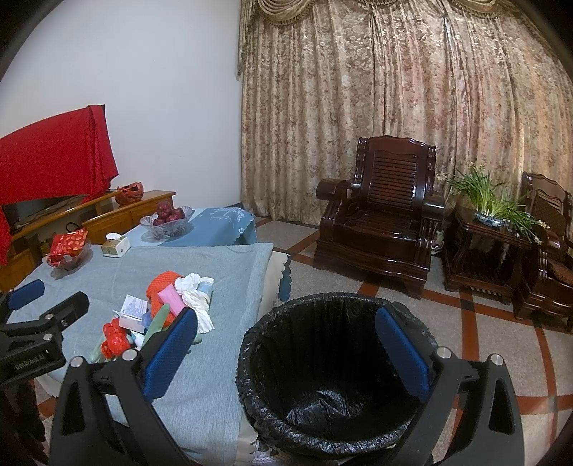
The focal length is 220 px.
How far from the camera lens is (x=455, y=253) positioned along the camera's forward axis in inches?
49.12

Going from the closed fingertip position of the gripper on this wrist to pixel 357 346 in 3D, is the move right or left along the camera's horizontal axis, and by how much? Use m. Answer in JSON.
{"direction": "right", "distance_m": 0.158}

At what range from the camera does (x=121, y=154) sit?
4.557 ft

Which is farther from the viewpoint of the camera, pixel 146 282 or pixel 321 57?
pixel 321 57

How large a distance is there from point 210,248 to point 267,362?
1.449 feet

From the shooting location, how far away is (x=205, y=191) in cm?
236.0

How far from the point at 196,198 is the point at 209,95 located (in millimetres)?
1244

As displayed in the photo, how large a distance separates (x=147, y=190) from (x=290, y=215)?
1.613 meters

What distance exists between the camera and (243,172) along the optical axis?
2743 millimetres

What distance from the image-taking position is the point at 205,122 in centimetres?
208.0

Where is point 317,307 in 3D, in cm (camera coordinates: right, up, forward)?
(6.4, -13.1, 44.7)

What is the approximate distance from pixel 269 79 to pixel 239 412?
9.439 ft

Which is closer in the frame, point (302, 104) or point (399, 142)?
point (399, 142)

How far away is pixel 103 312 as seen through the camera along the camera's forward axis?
1.331ft

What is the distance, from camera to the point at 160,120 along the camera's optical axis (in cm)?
162.0

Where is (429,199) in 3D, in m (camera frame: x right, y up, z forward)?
(0.806, 0.251, 1.037)

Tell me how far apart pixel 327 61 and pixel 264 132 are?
3.741 feet

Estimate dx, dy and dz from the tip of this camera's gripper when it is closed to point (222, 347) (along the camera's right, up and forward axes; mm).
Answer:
(-118, -151, 230)

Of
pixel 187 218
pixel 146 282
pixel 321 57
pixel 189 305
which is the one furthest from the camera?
pixel 321 57

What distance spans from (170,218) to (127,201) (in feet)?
2.866

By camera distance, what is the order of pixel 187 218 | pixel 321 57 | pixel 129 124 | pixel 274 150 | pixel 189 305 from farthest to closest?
pixel 274 150 > pixel 321 57 > pixel 129 124 > pixel 187 218 > pixel 189 305

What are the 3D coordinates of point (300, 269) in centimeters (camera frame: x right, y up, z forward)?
(9.8, -18.4, 159.2)

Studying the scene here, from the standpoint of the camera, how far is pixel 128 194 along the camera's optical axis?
131.6 cm

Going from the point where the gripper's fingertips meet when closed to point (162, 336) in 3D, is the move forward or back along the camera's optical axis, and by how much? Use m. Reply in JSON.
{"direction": "back", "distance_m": 0.046}

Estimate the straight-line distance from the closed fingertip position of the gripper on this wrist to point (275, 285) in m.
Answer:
0.480

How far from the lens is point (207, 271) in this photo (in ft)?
1.985

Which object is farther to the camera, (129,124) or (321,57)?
(321,57)
